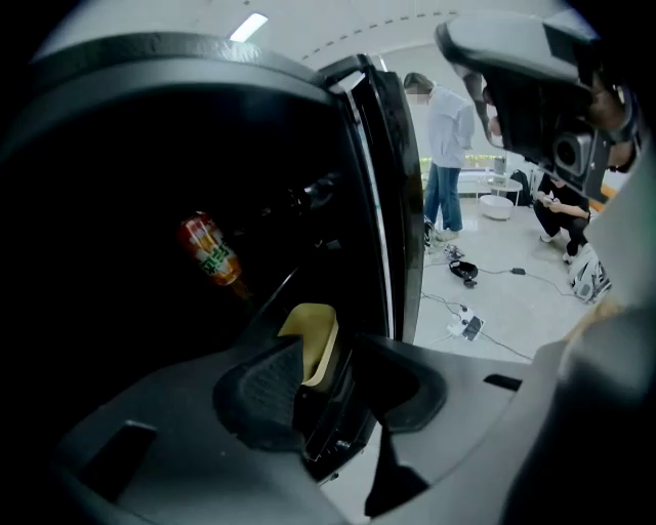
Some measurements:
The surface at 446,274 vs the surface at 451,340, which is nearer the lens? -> the surface at 451,340
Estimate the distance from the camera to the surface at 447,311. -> around 1.011 metres
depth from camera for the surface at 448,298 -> around 1.090 metres
